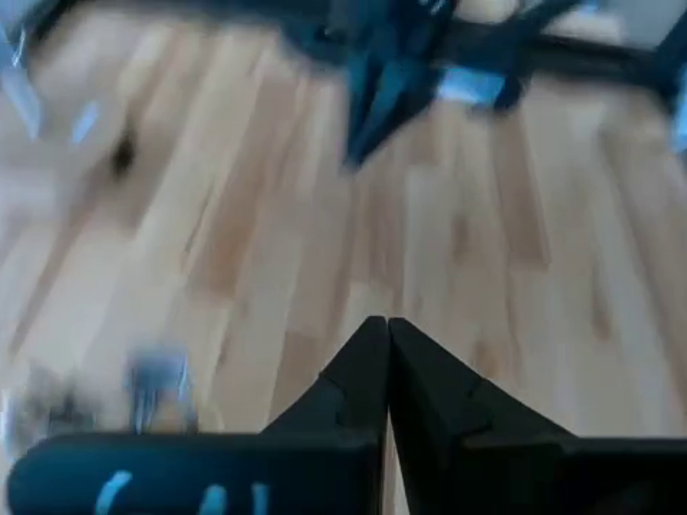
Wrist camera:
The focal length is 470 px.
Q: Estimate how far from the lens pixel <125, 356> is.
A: around 326 mm
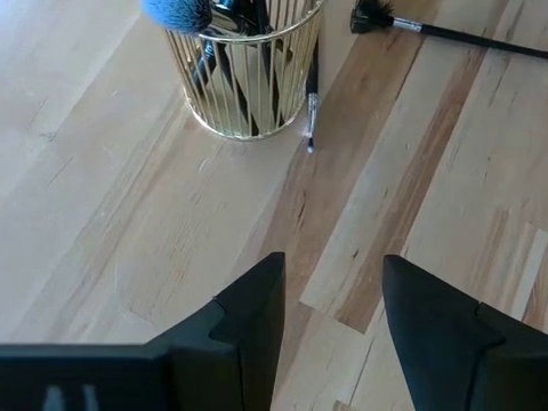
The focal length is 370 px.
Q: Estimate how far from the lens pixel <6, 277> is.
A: around 217 mm
